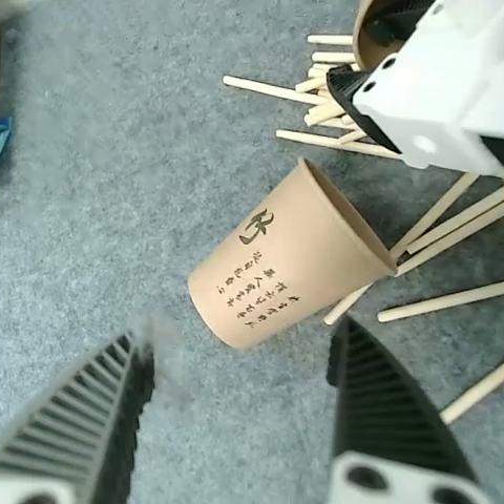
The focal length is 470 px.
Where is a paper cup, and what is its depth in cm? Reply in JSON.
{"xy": [303, 251], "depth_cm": 21.3}
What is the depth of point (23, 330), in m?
0.376
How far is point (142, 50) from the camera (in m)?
0.384
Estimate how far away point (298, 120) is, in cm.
30.3
